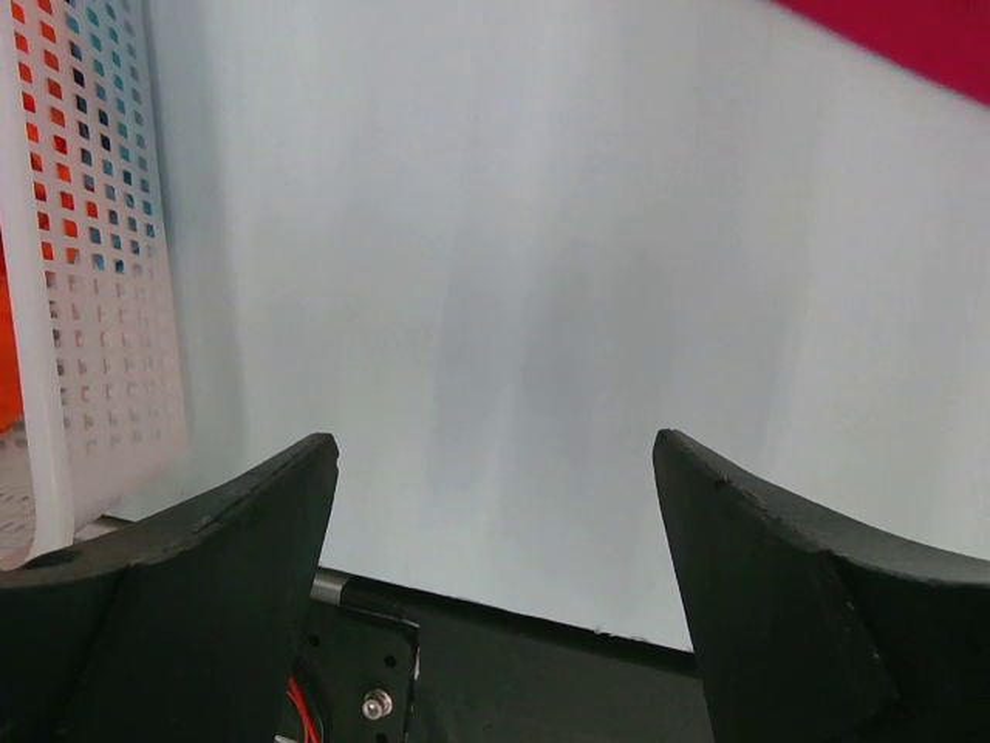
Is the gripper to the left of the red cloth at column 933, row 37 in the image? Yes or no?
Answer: Yes.
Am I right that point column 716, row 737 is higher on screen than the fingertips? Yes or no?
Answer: No.
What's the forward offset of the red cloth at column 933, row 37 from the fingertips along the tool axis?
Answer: 15.8 cm.
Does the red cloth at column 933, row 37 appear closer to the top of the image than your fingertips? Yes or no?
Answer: Yes.
